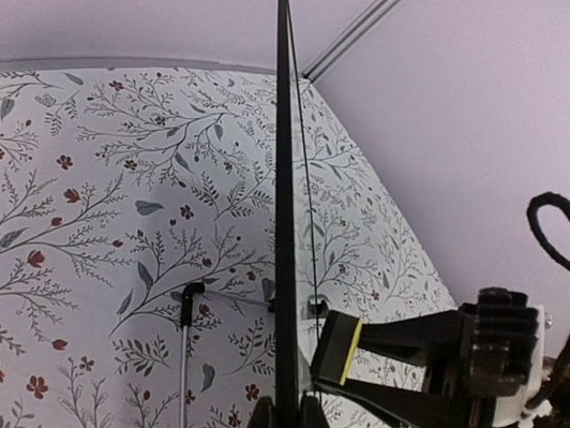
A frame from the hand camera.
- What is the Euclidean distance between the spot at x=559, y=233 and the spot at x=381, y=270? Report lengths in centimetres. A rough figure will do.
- It's about 40 cm.
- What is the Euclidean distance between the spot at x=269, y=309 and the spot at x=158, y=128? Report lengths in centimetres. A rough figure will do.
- It's about 25 cm.
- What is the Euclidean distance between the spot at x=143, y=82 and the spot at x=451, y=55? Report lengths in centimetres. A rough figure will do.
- It's about 59 cm.
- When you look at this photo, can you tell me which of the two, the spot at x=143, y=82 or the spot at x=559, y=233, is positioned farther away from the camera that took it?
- Looks like the spot at x=559, y=233.
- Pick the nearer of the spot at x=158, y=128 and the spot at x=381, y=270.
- That would be the spot at x=158, y=128.
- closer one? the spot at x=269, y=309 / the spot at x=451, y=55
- Closer: the spot at x=269, y=309
